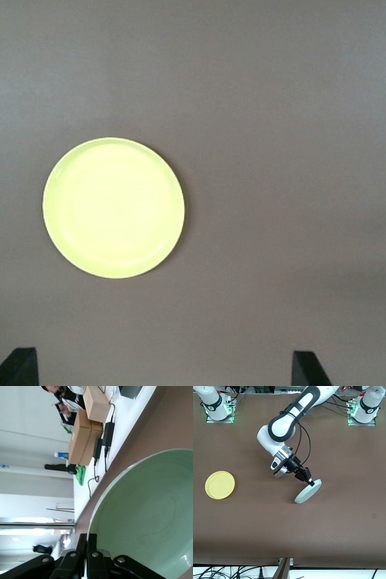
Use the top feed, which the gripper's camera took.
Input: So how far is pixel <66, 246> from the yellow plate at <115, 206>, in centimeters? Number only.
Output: 8.4
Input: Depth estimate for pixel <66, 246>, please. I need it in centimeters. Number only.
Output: 57.1
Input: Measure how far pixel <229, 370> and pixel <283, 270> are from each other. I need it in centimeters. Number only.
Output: 15.9
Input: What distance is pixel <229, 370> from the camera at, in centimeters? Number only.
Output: 58.8
